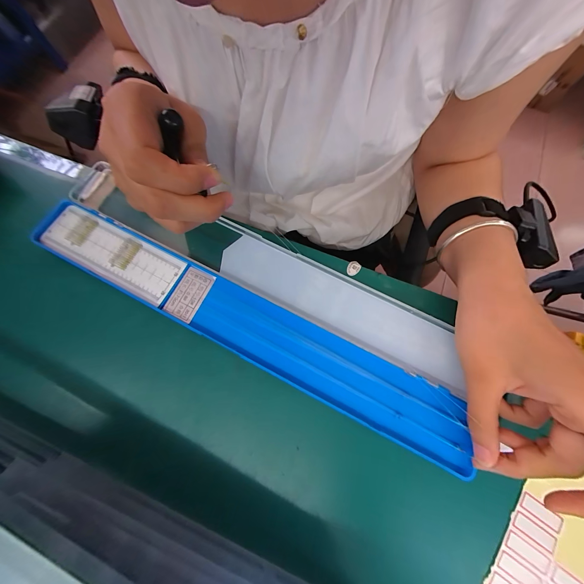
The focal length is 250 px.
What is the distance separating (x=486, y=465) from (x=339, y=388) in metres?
0.112

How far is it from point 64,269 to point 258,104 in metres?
0.321

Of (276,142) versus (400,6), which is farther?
(276,142)

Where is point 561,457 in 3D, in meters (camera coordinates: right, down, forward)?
(0.168, 0.103, 0.153)

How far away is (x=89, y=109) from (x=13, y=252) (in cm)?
15.2

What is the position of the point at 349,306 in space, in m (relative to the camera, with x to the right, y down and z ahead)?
(0.055, 0.014, 0.235)

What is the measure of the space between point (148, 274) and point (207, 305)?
68mm

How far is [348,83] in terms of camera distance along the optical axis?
15.9 cm

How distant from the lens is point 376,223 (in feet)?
1.118

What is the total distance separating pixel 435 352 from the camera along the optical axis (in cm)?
22.0

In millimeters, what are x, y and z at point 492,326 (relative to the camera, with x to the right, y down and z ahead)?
(145, 25, 178)

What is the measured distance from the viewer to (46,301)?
0.262m

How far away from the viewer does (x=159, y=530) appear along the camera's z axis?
0.177 m

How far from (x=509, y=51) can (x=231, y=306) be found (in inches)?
9.84

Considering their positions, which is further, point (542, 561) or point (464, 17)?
point (542, 561)

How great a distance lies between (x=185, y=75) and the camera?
0.200 meters

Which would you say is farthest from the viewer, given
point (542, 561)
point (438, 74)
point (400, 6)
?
point (542, 561)

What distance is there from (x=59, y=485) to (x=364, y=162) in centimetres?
34.2

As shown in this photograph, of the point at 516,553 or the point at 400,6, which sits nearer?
the point at 400,6

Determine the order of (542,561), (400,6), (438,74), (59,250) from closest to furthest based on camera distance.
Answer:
(400,6) < (438,74) < (542,561) < (59,250)

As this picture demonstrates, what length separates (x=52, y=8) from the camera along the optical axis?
3.661 ft

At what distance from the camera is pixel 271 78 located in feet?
0.577

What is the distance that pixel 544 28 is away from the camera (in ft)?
0.391
